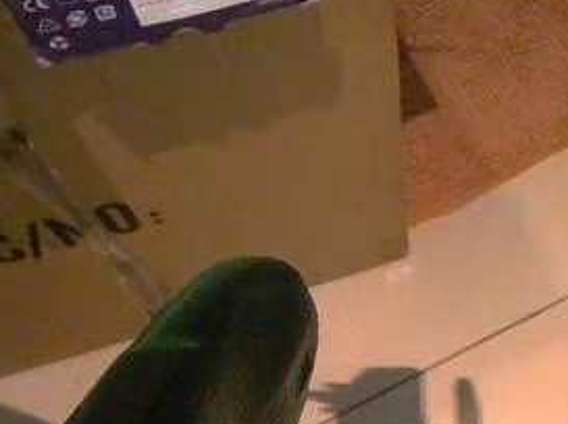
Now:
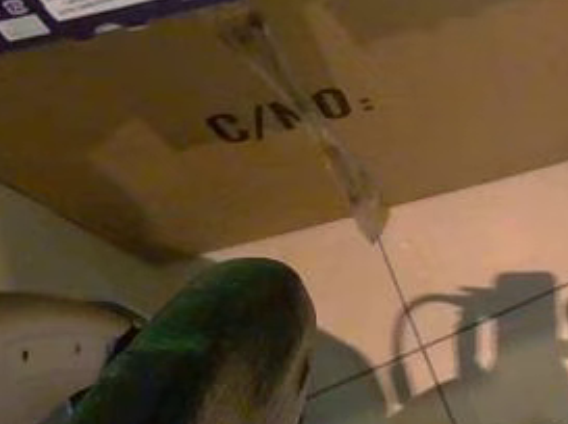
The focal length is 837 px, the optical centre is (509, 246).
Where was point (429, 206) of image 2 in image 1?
hidden
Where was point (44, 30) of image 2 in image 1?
out of view
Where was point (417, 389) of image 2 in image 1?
out of view
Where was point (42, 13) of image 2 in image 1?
out of view
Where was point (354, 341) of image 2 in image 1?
out of view
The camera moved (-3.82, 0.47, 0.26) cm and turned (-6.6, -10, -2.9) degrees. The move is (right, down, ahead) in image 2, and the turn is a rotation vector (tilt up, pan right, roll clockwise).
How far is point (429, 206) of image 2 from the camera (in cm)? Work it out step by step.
Same point in image 1: hidden, so can't triangulate
Estimated depth ≈ 87.7 cm
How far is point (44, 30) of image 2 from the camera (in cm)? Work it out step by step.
Same point in image 1: out of view, so can't triangulate
Estimated depth ≈ 37.7 cm
